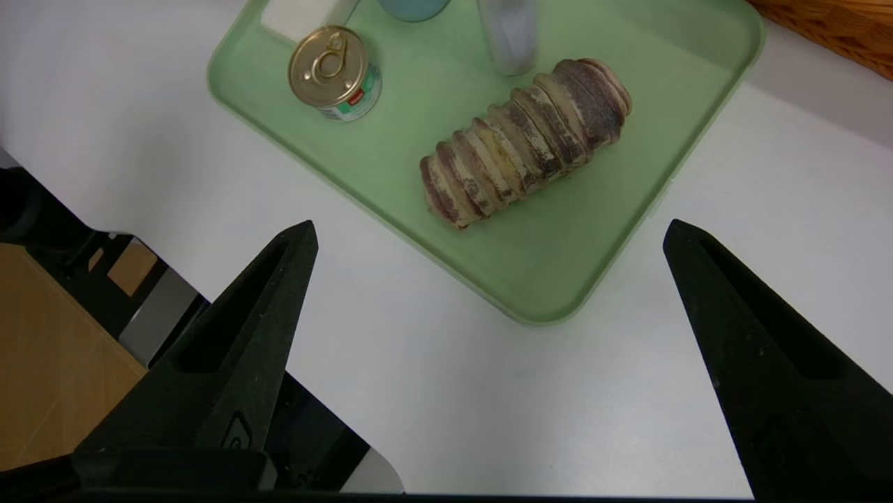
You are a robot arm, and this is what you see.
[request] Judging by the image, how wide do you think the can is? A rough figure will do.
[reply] 7 cm
